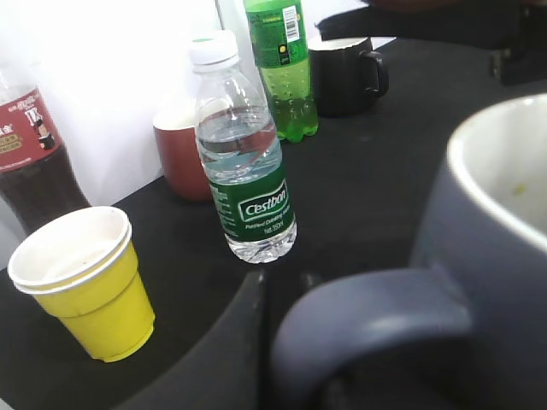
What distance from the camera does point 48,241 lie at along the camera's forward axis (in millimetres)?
268

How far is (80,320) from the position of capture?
24.3cm

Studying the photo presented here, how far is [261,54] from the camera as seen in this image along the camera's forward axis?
0.429 metres

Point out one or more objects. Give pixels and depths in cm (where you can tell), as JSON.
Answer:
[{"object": "green soda bottle", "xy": [282, 69], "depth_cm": 43.1}, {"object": "green-labelled water bottle", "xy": [244, 189]}, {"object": "yellow paper cup", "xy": [81, 283], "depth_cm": 22.6}, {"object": "black mug", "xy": [346, 72], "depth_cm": 47.2}]

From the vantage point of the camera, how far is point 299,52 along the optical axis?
0.428 metres

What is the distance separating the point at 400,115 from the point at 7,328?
41.6cm

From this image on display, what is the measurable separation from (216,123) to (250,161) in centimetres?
3.3

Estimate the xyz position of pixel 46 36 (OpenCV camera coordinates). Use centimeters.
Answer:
(-19.1, -13.0, 35.8)

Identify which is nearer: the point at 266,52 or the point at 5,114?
the point at 5,114

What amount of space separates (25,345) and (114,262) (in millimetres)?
119

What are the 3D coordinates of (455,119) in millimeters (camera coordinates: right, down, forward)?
(189, -74, 440)

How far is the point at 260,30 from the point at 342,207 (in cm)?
19.8

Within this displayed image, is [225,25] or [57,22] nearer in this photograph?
[57,22]

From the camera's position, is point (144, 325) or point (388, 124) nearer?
point (144, 325)

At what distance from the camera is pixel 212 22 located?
0.471m

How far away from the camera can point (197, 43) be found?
9.80 inches

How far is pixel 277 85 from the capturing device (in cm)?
44.2

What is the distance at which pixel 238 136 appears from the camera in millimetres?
264
